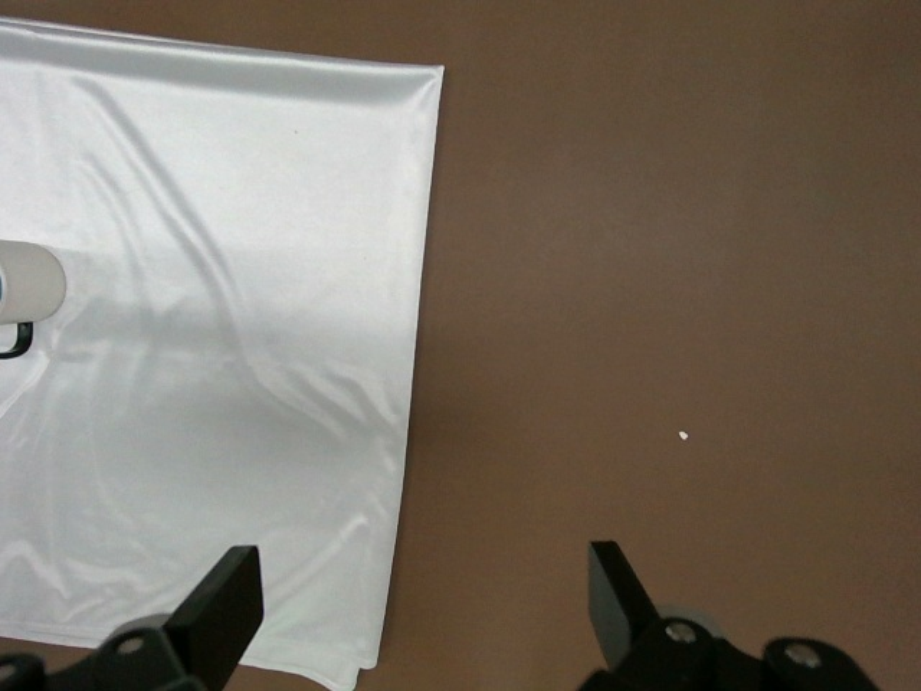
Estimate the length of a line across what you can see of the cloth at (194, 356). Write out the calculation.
Physical size ≈ 42.8 cm
Opposite edges: (34, 341), (411, 377)
Size in the image = √((411 - 34)² + (377 - 341)²) = 379 px
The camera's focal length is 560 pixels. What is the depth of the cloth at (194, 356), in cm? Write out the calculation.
Distance = focal length · physical size / size in the image = 560 · 42.8 / 379 = 63.2 cm
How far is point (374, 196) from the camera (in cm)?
58.5
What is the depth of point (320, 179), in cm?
58.5
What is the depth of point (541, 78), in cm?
56.2
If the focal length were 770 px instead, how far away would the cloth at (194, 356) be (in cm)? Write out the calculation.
Distance = focal length · physical size / size in the image = 770 · 42.8 / 379 = 87.0 cm
